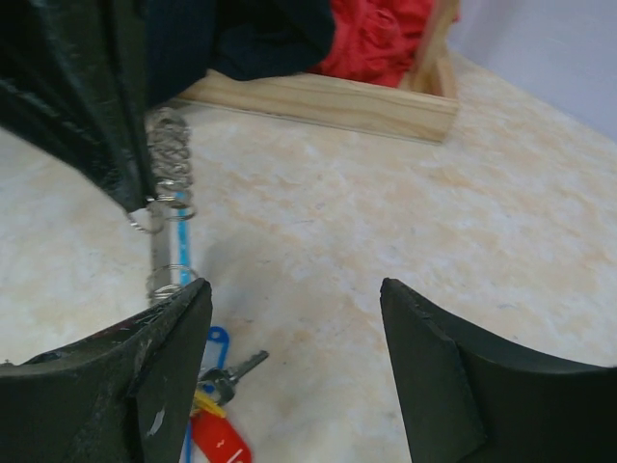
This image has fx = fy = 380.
Of the surface at [319, 112] and the surface at [532, 74], which is a longer way from the camera?
A) the surface at [319, 112] B) the surface at [532, 74]
B
How far is the surface at [218, 395] to the surface at [106, 145]?
A) 18 centimeters B) 9 centimeters
A
Please report the distance between the lens and the surface at [218, 395].
A) 12 centimeters B) 6 centimeters C) 25 centimeters D) 52 centimeters
C
